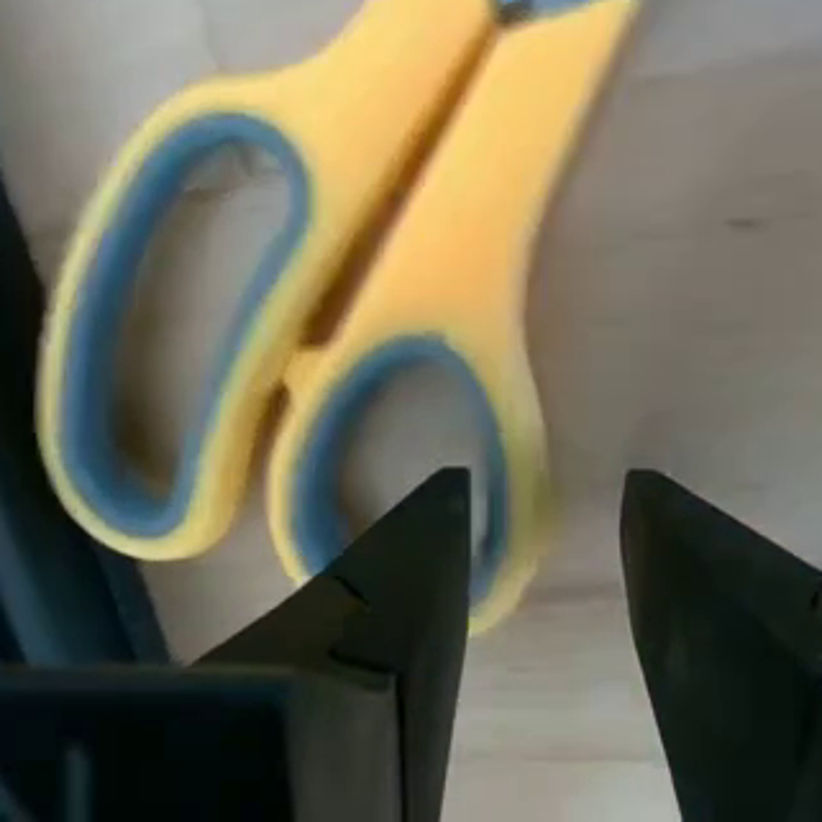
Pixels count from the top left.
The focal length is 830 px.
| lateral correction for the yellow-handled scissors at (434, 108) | left |
